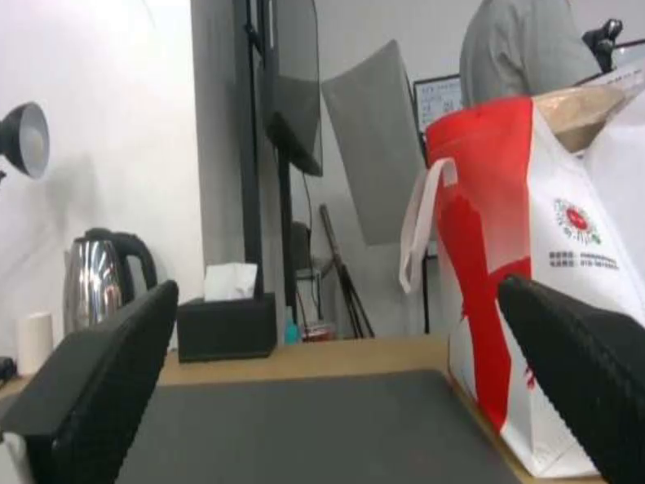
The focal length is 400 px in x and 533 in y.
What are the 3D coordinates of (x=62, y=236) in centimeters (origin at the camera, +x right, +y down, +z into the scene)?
(-67.1, -1.1, 99.9)

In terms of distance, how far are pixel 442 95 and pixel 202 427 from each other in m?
2.578

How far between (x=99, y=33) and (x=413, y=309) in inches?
107.89

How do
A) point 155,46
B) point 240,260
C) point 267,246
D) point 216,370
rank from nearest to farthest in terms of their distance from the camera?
point 216,370 < point 155,46 < point 240,260 < point 267,246

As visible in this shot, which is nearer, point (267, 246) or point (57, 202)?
point (57, 202)

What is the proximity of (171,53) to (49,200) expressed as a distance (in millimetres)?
432

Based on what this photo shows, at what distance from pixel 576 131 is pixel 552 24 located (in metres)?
0.751

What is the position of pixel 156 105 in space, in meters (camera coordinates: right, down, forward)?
(-0.408, -0.250, 0.967)

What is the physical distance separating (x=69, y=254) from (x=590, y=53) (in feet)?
4.302

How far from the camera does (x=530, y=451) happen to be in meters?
0.387

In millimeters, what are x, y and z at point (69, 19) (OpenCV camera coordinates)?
(-641, -423, 988)

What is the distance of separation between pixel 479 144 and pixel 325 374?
420 mm

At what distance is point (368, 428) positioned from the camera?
49.2cm

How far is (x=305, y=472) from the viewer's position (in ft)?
1.336

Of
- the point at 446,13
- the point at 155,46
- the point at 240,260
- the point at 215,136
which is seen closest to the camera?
the point at 155,46

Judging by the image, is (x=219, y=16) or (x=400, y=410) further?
(x=219, y=16)

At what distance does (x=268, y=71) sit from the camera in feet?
2.888

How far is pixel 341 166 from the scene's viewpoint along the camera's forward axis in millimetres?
3295

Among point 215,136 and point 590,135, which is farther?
point 215,136

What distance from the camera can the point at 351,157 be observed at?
1.979 meters

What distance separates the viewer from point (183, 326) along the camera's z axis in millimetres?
839

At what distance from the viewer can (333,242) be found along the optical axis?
2941 millimetres

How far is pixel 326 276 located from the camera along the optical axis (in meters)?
3.062
